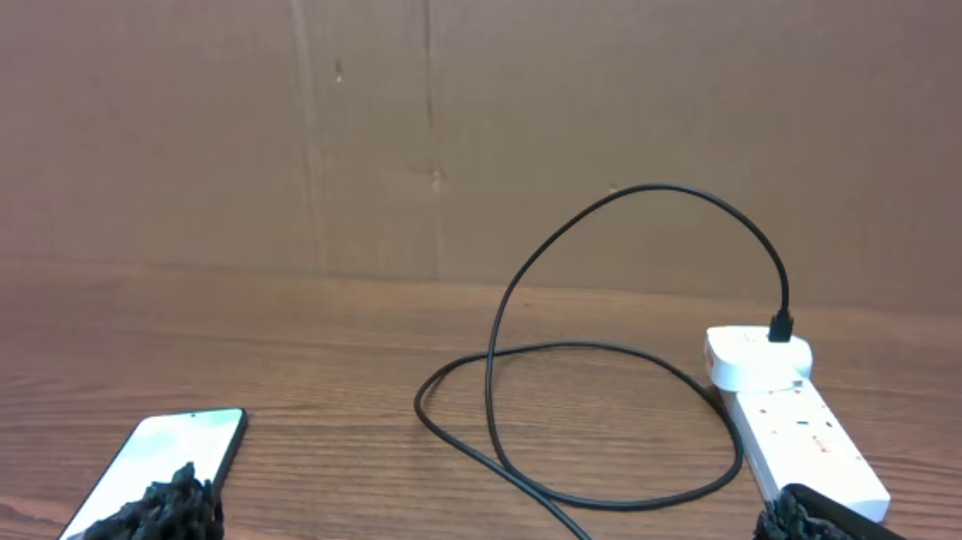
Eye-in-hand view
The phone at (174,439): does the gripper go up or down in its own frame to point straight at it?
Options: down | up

down

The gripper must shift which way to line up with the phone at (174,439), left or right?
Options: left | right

left

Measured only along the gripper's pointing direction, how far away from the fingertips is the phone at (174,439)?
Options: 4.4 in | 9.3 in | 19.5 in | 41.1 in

9.3 in

